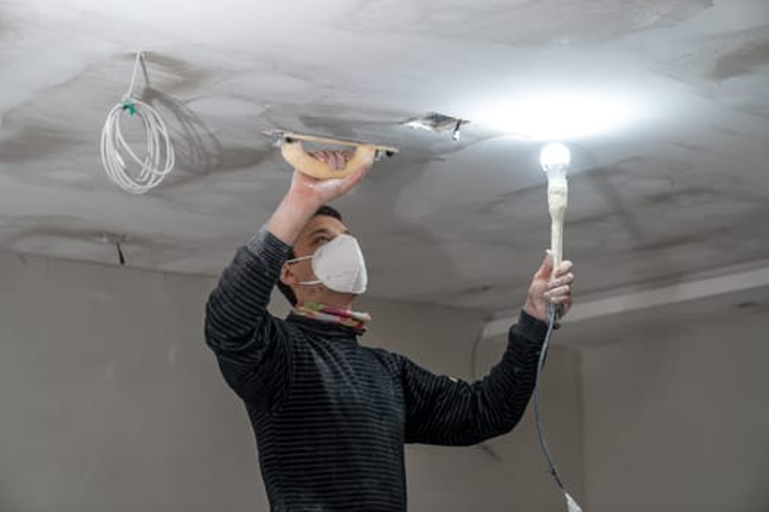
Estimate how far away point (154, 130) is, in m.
2.824
